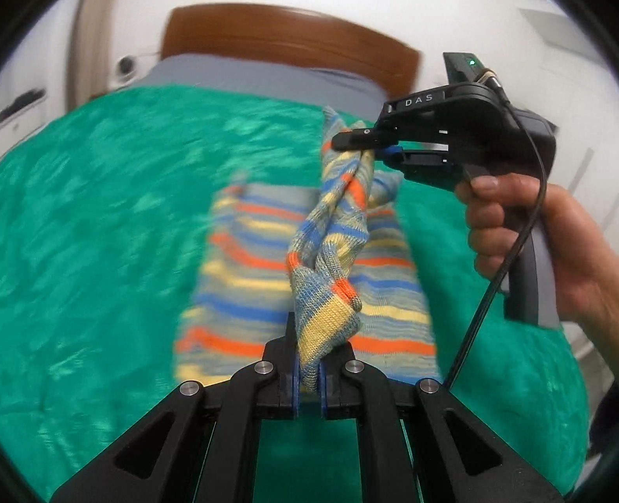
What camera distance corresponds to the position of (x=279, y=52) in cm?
108.5

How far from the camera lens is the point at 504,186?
96 millimetres

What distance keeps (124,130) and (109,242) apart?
1.134 feet

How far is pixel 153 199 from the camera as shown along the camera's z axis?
221 mm

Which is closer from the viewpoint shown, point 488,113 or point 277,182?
point 488,113

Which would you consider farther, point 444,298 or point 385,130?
point 444,298

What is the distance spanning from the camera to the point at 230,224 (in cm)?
20.8

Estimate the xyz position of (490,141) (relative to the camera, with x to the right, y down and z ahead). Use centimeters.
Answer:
(9.7, -5.9, 9.2)

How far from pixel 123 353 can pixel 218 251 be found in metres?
0.110

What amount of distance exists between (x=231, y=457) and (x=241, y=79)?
4.119ft

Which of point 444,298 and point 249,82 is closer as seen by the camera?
point 444,298

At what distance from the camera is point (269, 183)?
0.988ft

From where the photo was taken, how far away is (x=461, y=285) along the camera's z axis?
0.268 metres

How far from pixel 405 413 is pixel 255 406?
0.049 metres

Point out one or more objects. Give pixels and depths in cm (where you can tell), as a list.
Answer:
- black cable (500, 271)
- grey sheet (269, 76): 97.8 cm
- small striped knit garment (246, 271): 17.8 cm
- brown wooden headboard (289, 40)
- green bedspread (93, 216)

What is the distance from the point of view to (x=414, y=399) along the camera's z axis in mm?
63

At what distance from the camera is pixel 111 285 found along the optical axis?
0.464ft

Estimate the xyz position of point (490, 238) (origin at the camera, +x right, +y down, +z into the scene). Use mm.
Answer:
(101, -7, 106)
